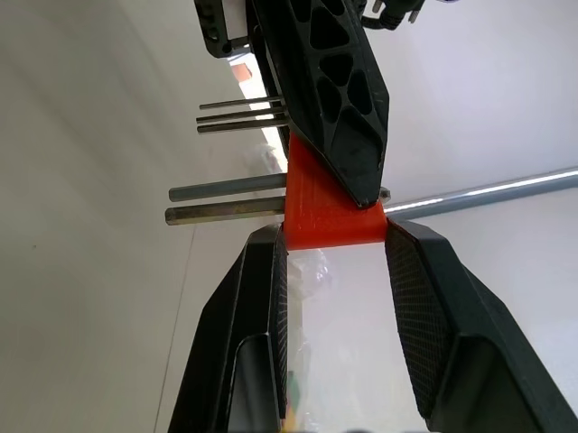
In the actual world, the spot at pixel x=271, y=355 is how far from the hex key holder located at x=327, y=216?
40 millimeters
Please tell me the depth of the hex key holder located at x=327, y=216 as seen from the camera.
91 millimeters
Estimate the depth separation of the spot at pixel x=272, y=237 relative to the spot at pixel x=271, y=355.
21 millimeters
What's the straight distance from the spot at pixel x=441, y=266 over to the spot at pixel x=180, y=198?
73 millimeters
